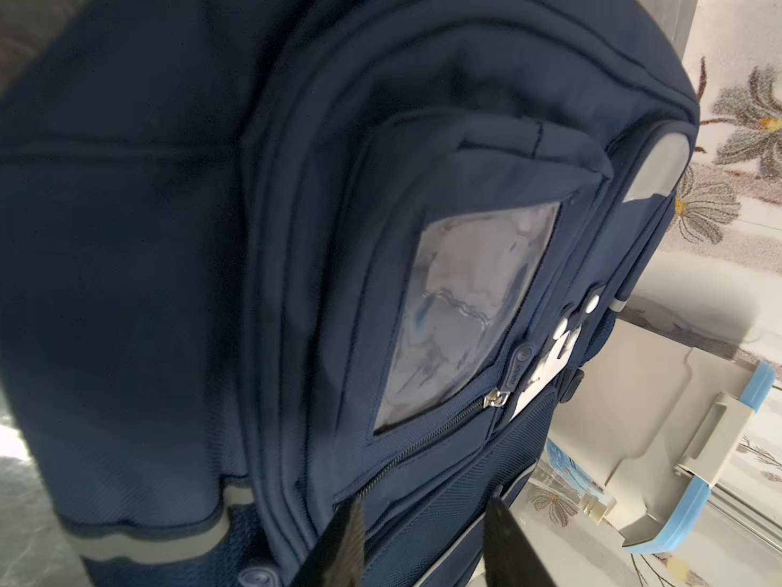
Estimate the left/right move needed to align the gripper with the zipper run at pixel [495, 399].
A: right 5cm
B: left 5cm
A
What lateral and vertical jog brings the TCP onto the line toward the backpack at pixel [396, 312]?
A: left 0cm, then down 4cm
B: left 0cm, then up 4cm
B
How far forward is the zipper run at pixel [495, 399], measured from the fingertips along where the gripper points?
A: 9cm
B: 5cm
A
what is distance of the backpack at pixel [396, 312] to the camera
A: 10cm
B: 19cm
A
